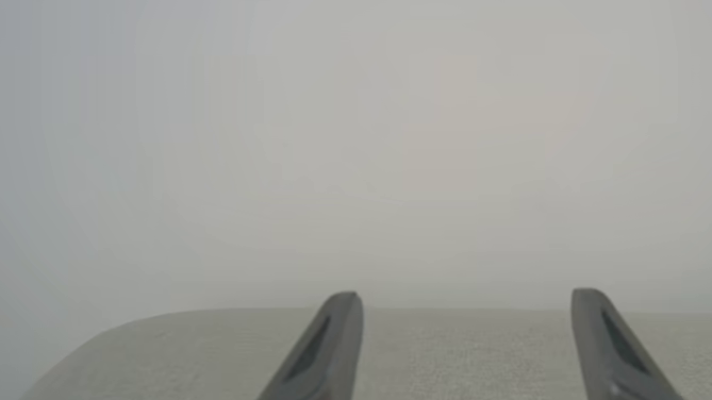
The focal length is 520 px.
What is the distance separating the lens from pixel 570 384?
1.167 ft

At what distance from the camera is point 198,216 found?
0.648 m

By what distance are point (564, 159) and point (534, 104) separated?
0.072 m

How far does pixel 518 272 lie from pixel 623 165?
0.583 ft

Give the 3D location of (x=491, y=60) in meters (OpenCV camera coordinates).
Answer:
(0.139, -0.145, 0.535)

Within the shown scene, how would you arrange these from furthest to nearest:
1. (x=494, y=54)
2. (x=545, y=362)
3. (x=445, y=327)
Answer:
1. (x=494, y=54)
2. (x=445, y=327)
3. (x=545, y=362)

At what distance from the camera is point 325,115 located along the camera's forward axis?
1.902 feet

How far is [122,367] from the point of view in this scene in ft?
1.507

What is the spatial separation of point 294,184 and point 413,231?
142 mm

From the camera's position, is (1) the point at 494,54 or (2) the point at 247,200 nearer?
(1) the point at 494,54

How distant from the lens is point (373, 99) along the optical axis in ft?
1.857

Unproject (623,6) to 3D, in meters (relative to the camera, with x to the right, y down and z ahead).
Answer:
(0.270, -0.200, 0.500)

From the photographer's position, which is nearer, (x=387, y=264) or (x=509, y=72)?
(x=509, y=72)

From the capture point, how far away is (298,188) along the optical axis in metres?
0.616

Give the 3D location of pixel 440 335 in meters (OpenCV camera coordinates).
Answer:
(0.070, 0.114, 0.436)

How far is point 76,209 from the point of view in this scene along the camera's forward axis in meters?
0.670

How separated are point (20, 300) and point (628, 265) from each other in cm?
75.2

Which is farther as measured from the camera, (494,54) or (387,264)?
(387,264)

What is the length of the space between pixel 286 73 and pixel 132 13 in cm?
15.4

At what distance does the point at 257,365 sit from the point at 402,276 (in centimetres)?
24.7

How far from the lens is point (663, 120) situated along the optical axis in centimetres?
53.4

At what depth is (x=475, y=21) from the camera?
0.524 meters

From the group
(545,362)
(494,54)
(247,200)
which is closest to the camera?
(545,362)
